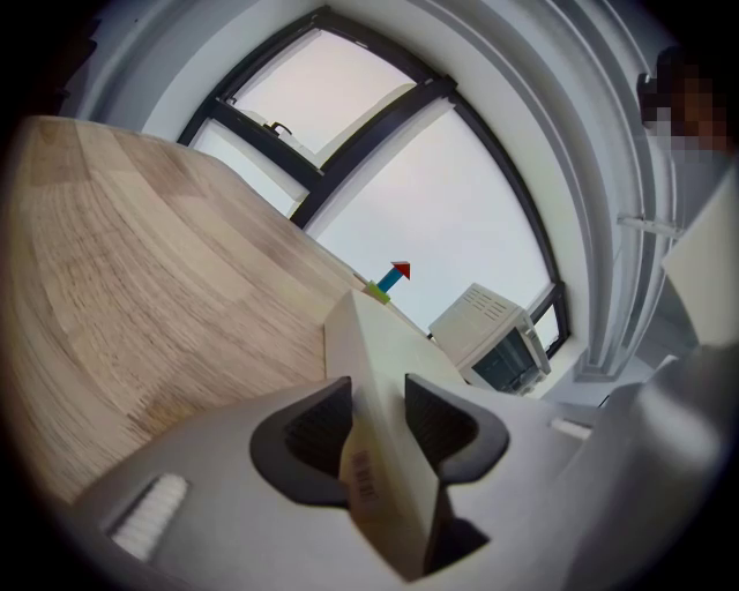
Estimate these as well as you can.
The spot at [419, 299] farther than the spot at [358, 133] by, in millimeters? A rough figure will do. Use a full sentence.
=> Taking the spot at [358, 133] as the reference, the spot at [419, 299] is farther away by 393 mm.
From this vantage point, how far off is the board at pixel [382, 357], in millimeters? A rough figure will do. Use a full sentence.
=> By my estimate, the board at pixel [382, 357] is 140 mm from the camera.
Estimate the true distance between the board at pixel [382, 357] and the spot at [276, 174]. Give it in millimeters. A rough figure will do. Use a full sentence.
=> In the real scene, the board at pixel [382, 357] and the spot at [276, 174] are separated by 907 mm, point to point.
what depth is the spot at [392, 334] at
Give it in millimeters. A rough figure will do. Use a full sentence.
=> The depth at the spot at [392, 334] is 187 mm.
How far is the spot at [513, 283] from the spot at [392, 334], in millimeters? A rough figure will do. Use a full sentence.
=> The straight-line distance between the spot at [513, 283] and the spot at [392, 334] is 1291 mm.
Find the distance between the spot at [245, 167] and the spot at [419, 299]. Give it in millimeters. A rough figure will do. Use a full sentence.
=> The distance of the spot at [245, 167] from the spot at [419, 299] is about 1153 mm.
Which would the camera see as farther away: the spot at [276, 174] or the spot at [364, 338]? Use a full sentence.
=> Ranking the spot at [276, 174] and the spot at [364, 338] by depth, the farther comes out as the spot at [276, 174].
